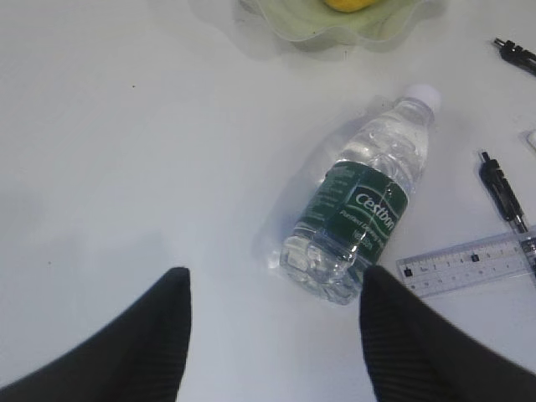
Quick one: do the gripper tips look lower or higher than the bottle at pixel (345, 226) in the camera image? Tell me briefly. In the camera image, the gripper tips appear lower than the bottle at pixel (345, 226).
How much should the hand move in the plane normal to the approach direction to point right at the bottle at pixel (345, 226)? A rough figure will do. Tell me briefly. It's 5 cm right and 4 cm down.
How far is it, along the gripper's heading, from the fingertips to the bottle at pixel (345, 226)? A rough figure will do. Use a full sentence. The gripper's remaining advance to be level with the bottle is 13 cm.
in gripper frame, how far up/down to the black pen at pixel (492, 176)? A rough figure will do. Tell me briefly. It's 4 cm down.
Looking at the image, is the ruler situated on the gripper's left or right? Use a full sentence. To center on the ruler, the arm must translate right.
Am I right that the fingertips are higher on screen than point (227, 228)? No.
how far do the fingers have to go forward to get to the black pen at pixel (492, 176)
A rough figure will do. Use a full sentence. Projected onto the approach axis, the distance from the fingertips to the black pen at pixel (492, 176) comes to 21 cm.
